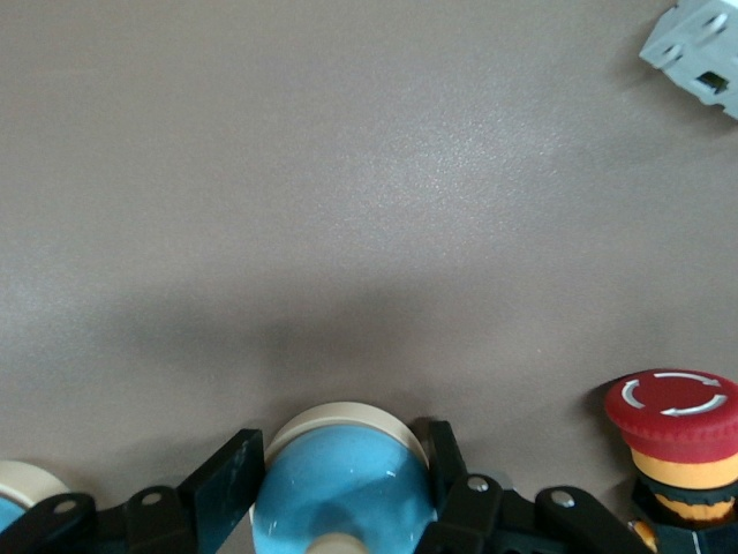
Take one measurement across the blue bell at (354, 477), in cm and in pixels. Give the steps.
Real size ≈ 4.8 cm
Opposite edges: (264, 477), (429, 477)
Size in pixels = 429 - 264 = 165 px
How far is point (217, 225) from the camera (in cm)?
15.3
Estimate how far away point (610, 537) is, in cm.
9.2
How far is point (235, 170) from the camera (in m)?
0.152
